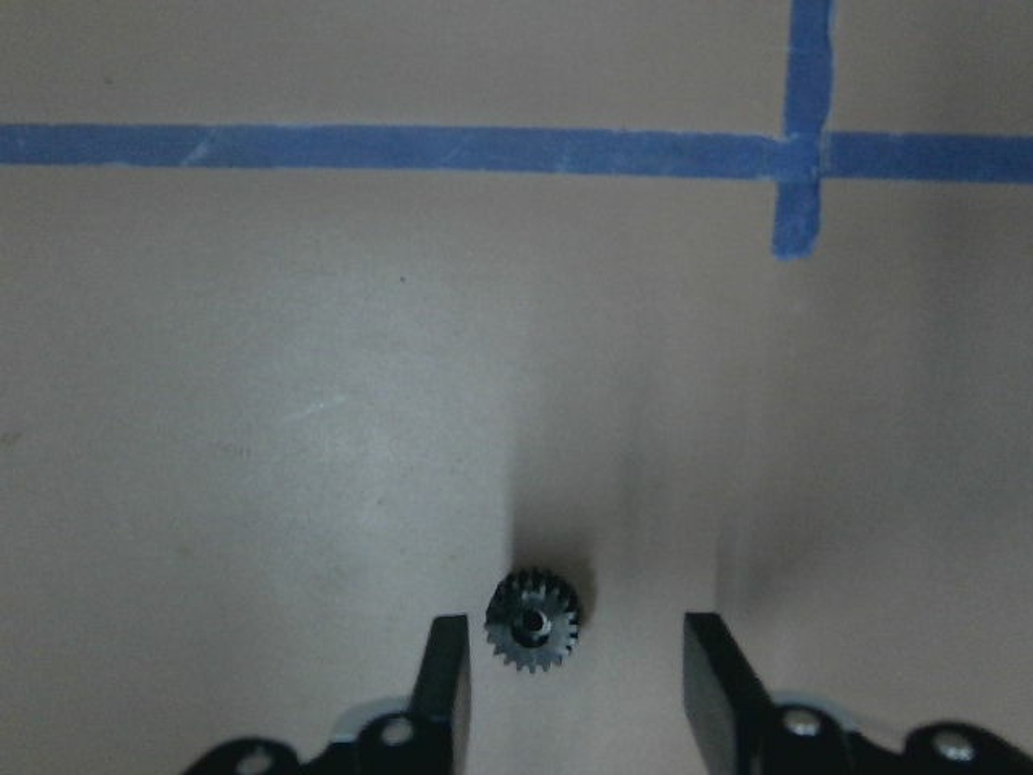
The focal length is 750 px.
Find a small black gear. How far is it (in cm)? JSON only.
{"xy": [533, 617], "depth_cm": 17.1}
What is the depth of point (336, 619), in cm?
18.5
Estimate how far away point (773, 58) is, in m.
0.163
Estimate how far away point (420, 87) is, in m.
0.172
